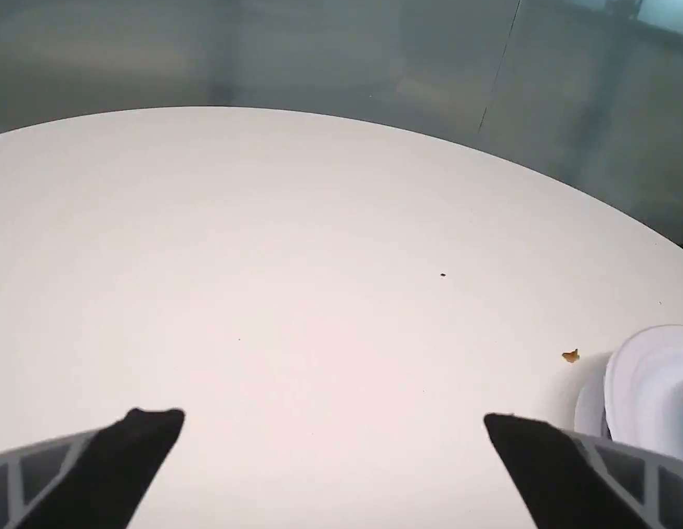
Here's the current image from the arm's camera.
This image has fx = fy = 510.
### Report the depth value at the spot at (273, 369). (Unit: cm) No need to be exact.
30 cm

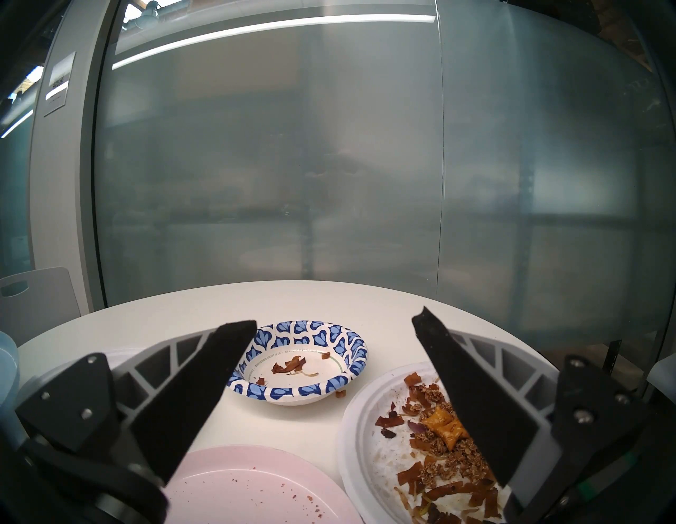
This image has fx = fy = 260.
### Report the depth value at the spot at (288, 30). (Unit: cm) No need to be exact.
75 cm

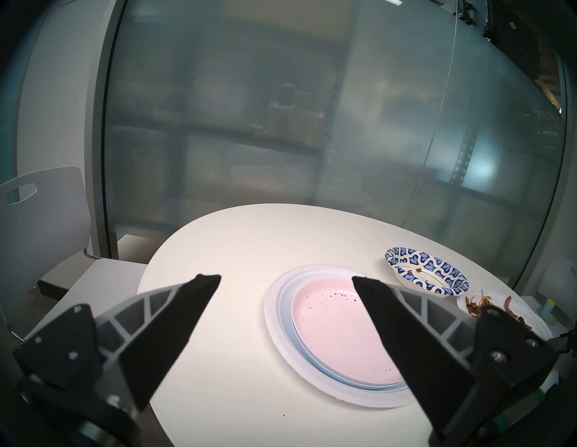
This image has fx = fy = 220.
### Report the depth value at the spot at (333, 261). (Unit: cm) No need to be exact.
48 cm

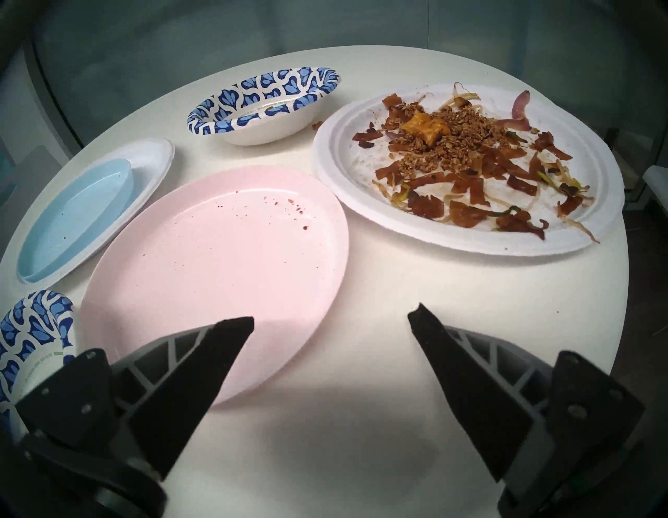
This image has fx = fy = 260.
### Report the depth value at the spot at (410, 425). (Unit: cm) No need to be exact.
10 cm

